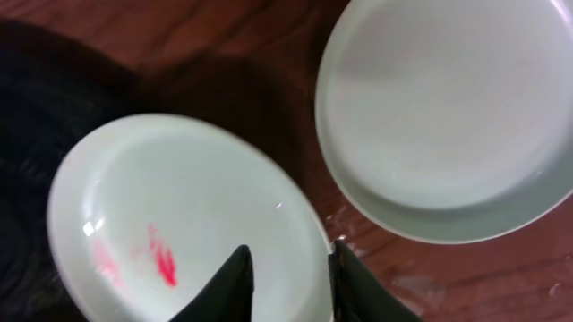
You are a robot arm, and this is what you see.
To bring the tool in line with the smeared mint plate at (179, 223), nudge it left.
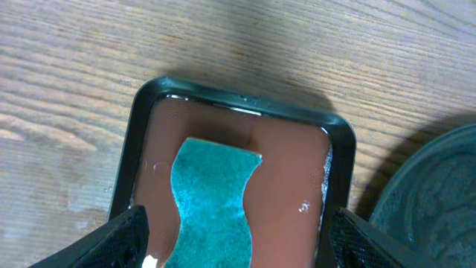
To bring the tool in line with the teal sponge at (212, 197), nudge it left.
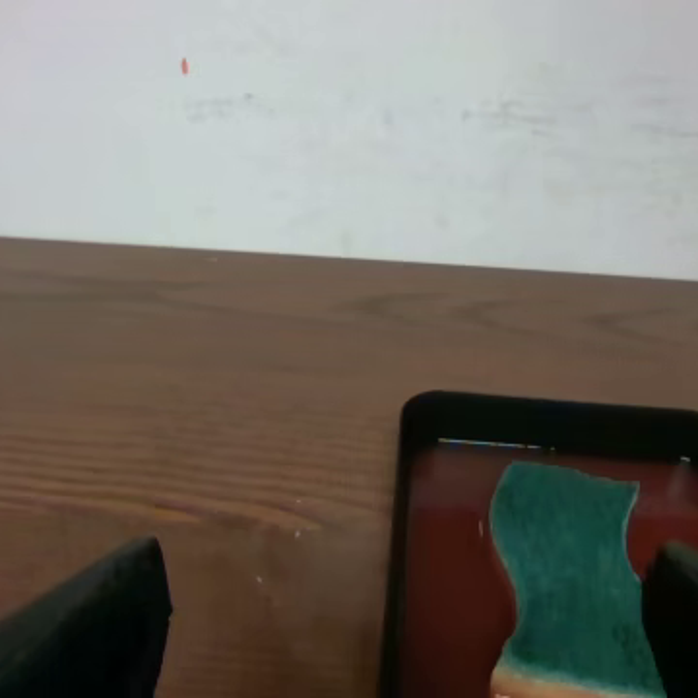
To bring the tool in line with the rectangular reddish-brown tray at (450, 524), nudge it right.
